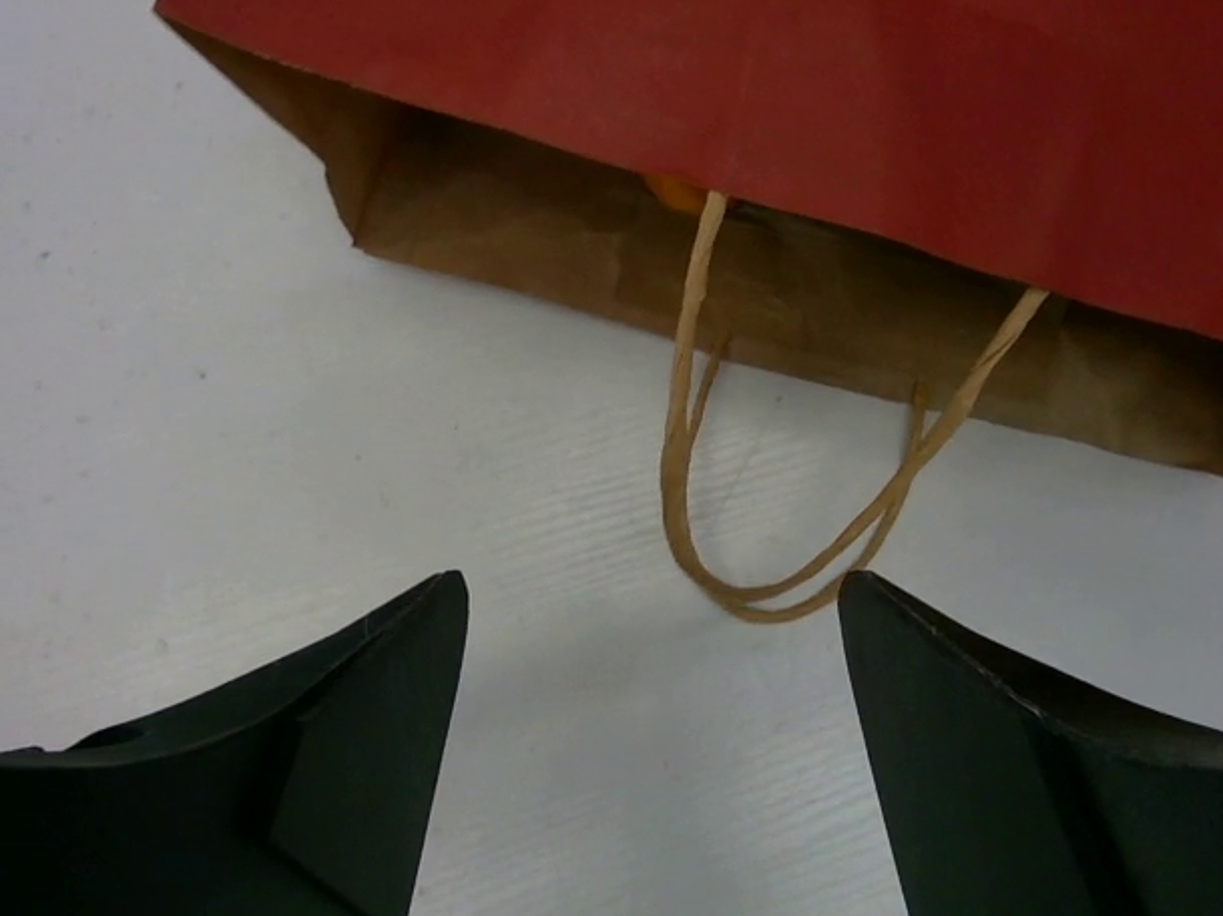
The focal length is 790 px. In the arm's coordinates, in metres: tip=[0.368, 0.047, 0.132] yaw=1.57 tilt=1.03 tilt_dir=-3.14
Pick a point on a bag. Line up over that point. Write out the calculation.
Bag: pixel (944, 149)
Spot straight below the gripper: (659, 568)
Offset right in the image ~ 0.063 m
Offset up in the image ~ 0.087 m
Image right, in the arm's axes = (cos(yaw), sin(yaw)) = (cos(1.57), sin(1.57)) = (0.001, 1.000)
Image up, in the arm's axes = (-sin(yaw), cos(yaw)) = (-1.000, 0.001)
Move = offset right * image right + offset up * image up = 0.063 * (0.001, 1.000) + 0.087 * (-1.000, 0.001) = (-0.087, 0.063) m
New position = tip + move = (0.368, 0.047) + (-0.087, 0.063) = (0.281, 0.110) m
Distance to move = sqrt((-0.087)**2 + 0.063**2) = 0.107 m
Lined up before moving (within 0.02 m)? 0.107 >= 0.02, so no
